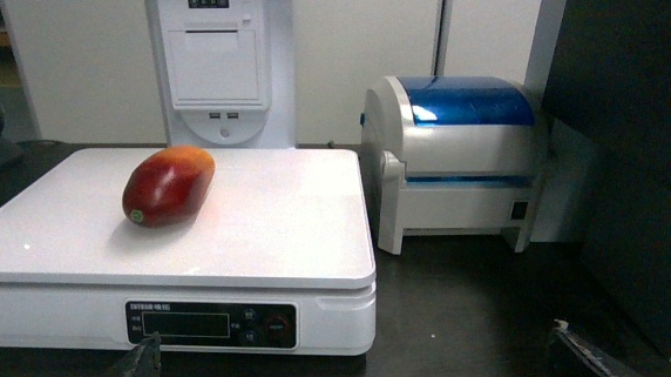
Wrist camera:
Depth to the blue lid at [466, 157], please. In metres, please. approx. 0.483 metres
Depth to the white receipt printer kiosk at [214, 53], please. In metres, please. approx. 0.571 metres
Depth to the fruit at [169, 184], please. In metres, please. approx. 0.387 metres
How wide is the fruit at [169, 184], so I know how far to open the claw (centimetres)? approx. 6.3 centimetres
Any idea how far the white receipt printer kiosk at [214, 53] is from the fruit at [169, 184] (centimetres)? approx. 25.9 centimetres
